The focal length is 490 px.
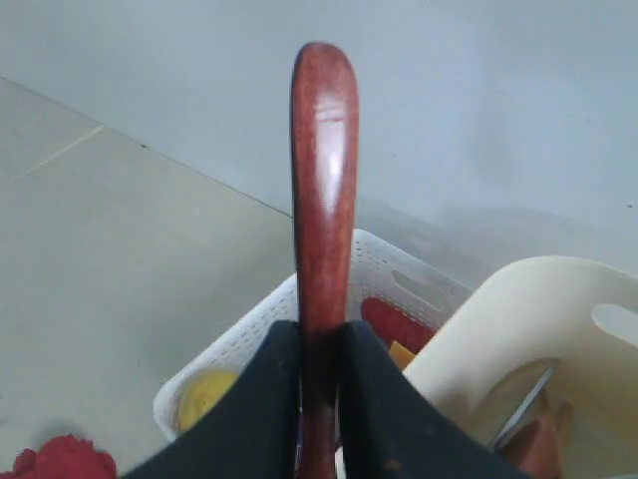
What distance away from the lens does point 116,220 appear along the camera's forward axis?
663 mm

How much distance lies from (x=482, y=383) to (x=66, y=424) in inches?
14.39

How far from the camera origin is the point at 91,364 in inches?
19.43

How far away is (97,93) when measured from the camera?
2.561 ft

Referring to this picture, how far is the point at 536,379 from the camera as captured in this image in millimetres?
347

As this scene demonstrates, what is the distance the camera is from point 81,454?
0.413 metres

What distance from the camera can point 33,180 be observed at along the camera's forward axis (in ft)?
2.529

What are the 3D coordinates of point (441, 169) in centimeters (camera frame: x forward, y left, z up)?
(38.3, -9.7, 3.9)

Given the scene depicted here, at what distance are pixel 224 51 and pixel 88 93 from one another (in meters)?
0.434

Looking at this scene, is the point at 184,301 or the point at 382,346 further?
the point at 184,301

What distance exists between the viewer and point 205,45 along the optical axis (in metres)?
0.496

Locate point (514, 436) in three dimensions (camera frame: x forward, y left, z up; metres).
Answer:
(0.264, -0.105, -0.115)

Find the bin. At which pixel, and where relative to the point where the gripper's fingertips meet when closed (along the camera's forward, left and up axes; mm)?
[518,319], offset (209, -133, -33)

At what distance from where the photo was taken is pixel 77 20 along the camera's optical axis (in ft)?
2.169

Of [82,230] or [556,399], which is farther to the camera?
[82,230]

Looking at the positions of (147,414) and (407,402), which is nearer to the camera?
(407,402)

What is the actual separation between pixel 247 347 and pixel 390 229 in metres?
0.179

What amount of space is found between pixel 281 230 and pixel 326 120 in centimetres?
50.9
